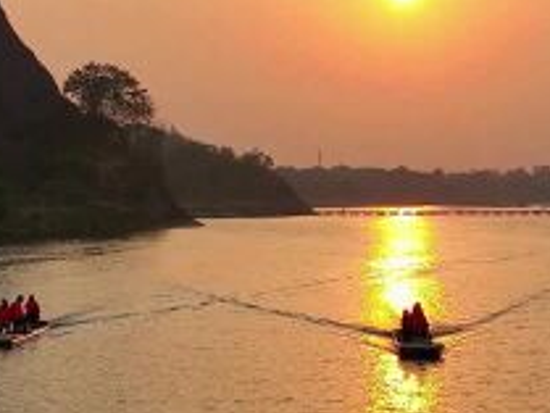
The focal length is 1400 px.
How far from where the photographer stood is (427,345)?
7736 cm

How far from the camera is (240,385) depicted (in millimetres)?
66807

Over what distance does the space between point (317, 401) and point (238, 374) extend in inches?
348

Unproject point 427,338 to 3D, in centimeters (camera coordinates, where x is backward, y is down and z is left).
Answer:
(-7867, 740, -856)

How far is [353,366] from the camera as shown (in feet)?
248

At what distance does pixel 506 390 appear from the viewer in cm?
6630

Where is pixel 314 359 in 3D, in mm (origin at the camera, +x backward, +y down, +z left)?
(-78429, 8549, -2209)

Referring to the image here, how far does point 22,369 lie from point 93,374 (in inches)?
165

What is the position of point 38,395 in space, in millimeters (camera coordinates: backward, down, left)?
(-63285, 8557, 10680)

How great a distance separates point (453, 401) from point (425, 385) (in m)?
5.49

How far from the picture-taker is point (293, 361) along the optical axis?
76805 millimetres

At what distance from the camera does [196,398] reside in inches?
2451

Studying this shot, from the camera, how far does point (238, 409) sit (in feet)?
195

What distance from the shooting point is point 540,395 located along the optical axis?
2529 inches

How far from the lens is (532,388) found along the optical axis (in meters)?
66.9
